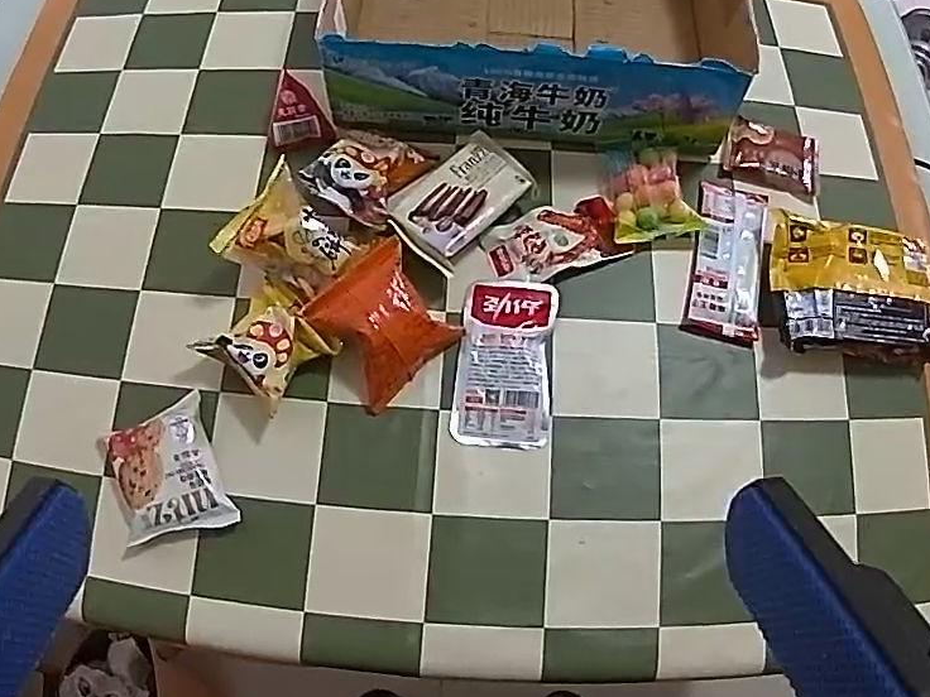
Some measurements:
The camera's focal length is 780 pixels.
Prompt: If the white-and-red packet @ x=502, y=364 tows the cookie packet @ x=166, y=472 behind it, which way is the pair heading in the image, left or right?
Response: right

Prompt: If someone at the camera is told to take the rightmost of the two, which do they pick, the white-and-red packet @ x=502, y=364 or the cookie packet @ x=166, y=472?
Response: the white-and-red packet

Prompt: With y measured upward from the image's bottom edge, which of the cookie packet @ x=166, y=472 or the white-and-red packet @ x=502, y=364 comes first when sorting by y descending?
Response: the white-and-red packet

